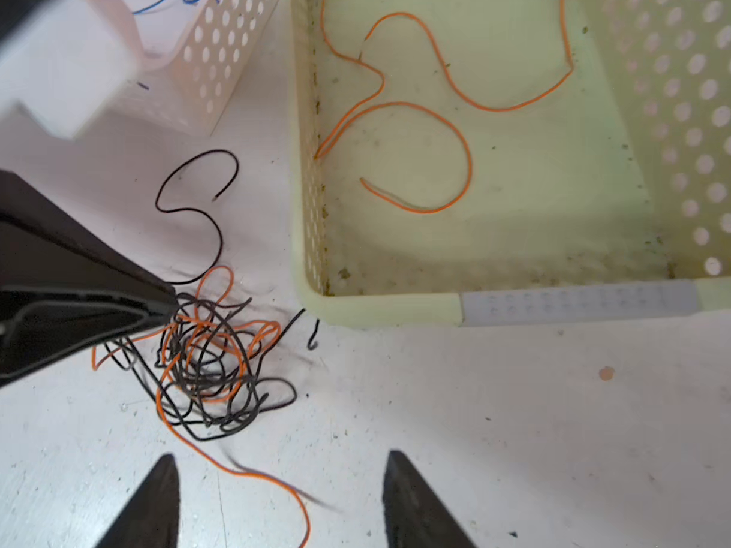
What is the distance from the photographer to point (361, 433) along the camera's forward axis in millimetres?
234

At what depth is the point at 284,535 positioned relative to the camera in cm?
21.8

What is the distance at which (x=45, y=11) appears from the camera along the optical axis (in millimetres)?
61

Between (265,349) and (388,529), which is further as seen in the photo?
(265,349)

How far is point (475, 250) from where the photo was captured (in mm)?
262

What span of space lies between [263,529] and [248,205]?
182 mm

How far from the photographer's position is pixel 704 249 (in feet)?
0.803

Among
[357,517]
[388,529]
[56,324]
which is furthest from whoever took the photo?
[357,517]

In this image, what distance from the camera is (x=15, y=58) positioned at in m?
0.062

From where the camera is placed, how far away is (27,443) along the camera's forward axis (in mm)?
220

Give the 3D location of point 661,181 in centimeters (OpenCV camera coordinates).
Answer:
(15.9, -5.0, 26.5)

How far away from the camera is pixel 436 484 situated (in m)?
0.229

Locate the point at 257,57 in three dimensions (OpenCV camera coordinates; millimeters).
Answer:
(-87, -164, 303)

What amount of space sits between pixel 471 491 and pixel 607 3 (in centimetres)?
29.1

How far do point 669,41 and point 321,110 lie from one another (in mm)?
194

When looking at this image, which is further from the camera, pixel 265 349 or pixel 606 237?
pixel 606 237

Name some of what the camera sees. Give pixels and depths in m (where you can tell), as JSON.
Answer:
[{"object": "white basket", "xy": [226, 43], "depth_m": 0.253}, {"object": "orange cable", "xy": [469, 151]}, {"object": "yellow-green basket", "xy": [719, 73], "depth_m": 0.228}]

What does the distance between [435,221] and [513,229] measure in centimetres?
4.4
